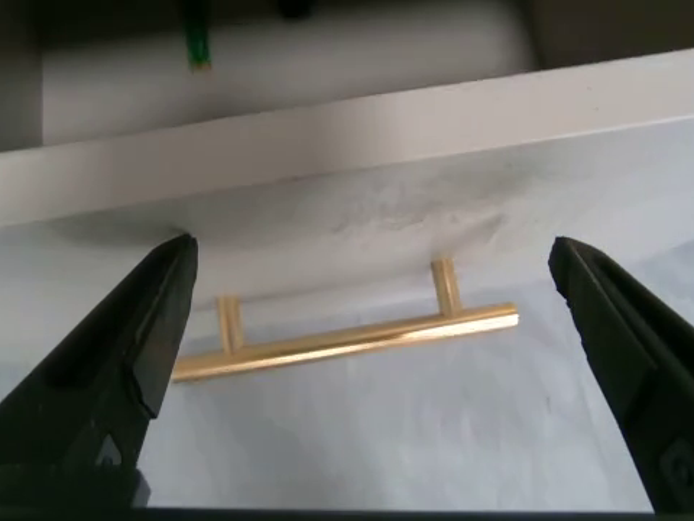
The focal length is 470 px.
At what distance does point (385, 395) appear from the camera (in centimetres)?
47.0

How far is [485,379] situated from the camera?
1.515 feet

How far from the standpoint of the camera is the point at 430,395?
1.525ft

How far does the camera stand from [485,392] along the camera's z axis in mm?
465
